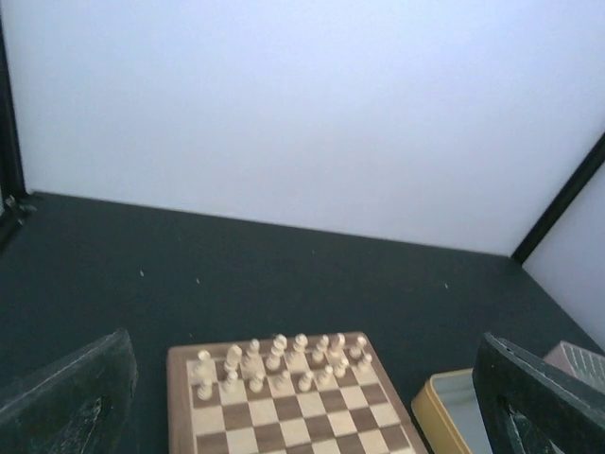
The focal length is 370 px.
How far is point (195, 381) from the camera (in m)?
0.43
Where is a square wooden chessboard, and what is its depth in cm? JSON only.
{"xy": [354, 413], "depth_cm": 45.5}
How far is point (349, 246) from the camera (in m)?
0.81
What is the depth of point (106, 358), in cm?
8.2
